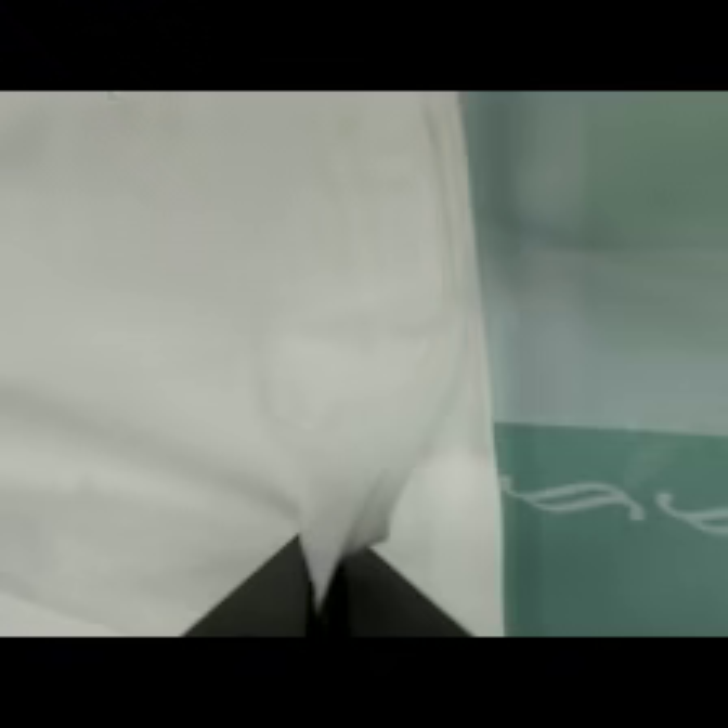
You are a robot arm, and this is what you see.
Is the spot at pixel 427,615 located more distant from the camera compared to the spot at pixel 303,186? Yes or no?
No
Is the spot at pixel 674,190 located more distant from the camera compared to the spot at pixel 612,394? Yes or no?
No
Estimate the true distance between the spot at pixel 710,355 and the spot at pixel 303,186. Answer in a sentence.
The real-world distance between the spot at pixel 710,355 and the spot at pixel 303,186 is approximately 10.4 cm.
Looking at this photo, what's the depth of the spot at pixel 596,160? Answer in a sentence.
The distance from the camera to the spot at pixel 596,160 is 15.7 cm.
